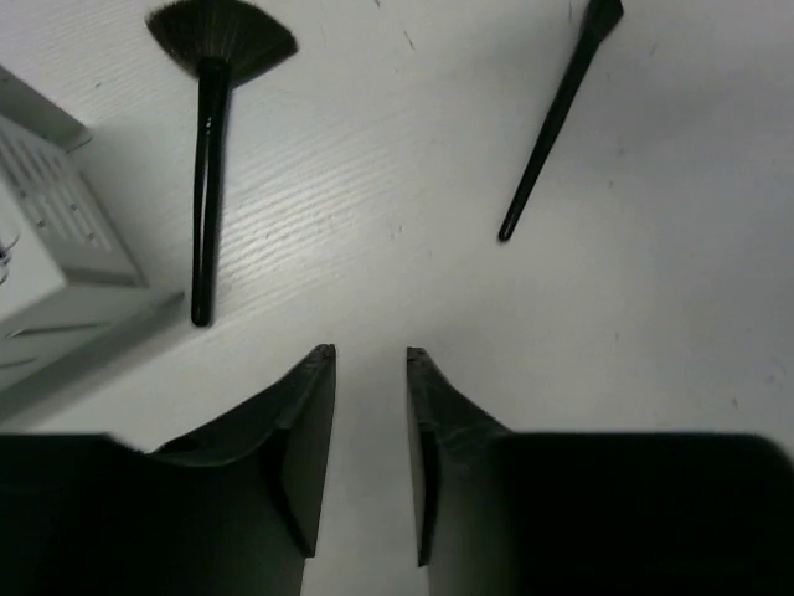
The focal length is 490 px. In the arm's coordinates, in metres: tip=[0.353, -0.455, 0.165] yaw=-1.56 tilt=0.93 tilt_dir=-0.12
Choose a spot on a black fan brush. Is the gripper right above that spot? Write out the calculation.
Black fan brush: at (225, 42)
Going straight down, the gripper lands at: (337, 338)
Gap right in the image ~ -0.066 m
Gap up in the image ~ 0.168 m
Image right, in the arm's axes = (cos(yaw), sin(yaw)) = (cos(-1.56), sin(-1.56)) = (0.011, -1.000)
Image up, in the arm's axes = (-sin(yaw), cos(yaw)) = (1.000, 0.011)
Move = gap right * image right + gap up * image up = -0.066 * (0.011, -1.000) + 0.168 * (1.000, 0.011) = (0.167, 0.068) m
Target = tip + move = (0.353, -0.455) + (0.167, 0.068) = (0.520, -0.387) m
Distance to move = sqrt(0.167**2 + 0.068**2) = 0.180 m
Lined up (within 0.02 m)? 0.180 >= 0.02, so no
